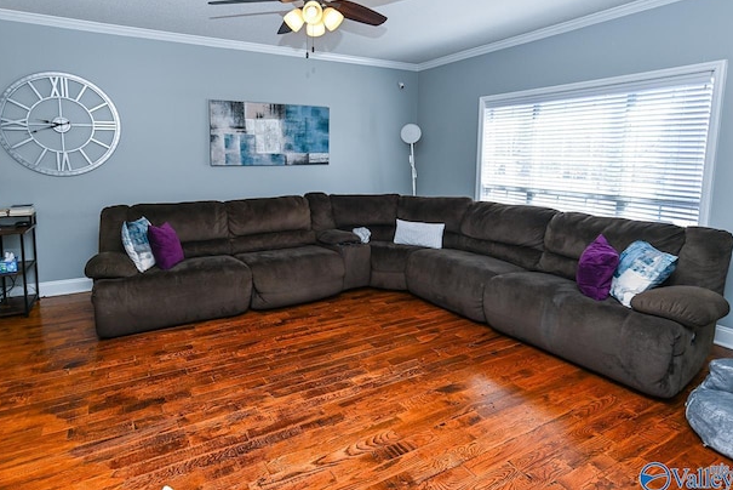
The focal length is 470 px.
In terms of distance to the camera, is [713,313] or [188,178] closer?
[713,313]

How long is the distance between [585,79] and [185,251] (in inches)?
155

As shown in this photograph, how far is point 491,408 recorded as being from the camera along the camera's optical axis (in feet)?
8.52

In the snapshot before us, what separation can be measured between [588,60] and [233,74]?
138 inches

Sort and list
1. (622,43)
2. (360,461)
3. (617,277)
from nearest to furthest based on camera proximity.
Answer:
1. (360,461)
2. (617,277)
3. (622,43)

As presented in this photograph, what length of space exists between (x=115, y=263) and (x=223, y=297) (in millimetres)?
845

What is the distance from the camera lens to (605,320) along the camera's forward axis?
9.40 ft

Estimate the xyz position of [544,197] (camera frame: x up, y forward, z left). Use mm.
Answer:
(490, 4789, -1824)

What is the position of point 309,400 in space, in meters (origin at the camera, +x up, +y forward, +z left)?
(-0.89, 2.68, 0.32)

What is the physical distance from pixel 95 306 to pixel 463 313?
286 cm

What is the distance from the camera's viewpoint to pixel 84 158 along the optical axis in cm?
444

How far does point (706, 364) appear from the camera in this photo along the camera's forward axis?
3128 mm

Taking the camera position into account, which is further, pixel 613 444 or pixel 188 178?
pixel 188 178

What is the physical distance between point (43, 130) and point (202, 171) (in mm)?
1431

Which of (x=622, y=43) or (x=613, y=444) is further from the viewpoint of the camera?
(x=622, y=43)

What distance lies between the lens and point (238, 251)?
461cm

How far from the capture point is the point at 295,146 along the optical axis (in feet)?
18.1

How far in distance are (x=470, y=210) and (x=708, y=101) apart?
6.94ft

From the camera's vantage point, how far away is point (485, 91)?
17.2 feet

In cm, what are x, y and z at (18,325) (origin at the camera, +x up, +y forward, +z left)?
(-64, 376, 277)

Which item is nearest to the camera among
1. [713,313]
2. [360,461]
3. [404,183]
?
[360,461]

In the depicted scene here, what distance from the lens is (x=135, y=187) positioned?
4735 millimetres

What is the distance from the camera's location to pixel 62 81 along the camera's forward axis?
427 cm
